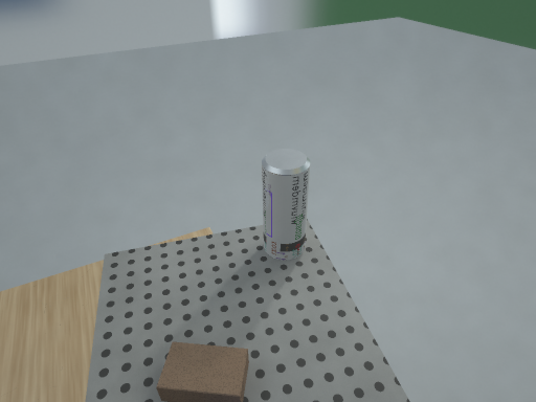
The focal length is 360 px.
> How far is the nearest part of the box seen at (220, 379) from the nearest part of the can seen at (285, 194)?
~13.4 centimetres
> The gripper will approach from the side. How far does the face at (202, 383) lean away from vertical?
~90°
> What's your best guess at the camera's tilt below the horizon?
~37°
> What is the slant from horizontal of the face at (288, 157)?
~0°
